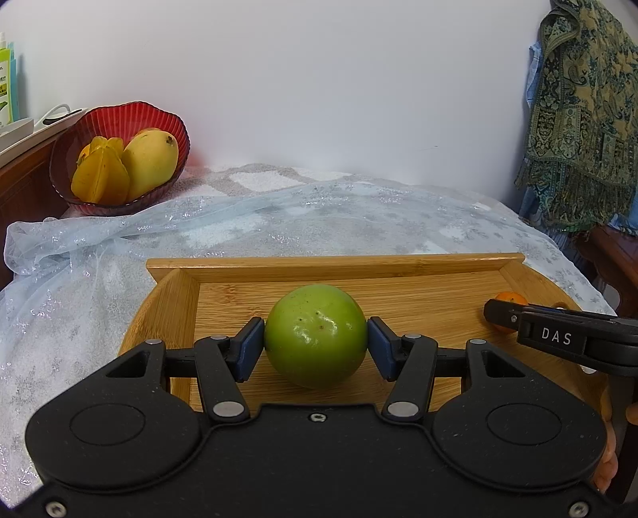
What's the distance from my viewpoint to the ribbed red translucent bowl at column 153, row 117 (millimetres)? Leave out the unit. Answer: 388
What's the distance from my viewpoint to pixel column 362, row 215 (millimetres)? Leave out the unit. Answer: 375
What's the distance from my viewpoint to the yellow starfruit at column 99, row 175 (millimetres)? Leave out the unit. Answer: 266
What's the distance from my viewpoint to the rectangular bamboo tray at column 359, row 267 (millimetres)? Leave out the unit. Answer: 243
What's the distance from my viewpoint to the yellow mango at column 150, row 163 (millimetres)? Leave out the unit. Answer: 310
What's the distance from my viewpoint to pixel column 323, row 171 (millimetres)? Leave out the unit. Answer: 555
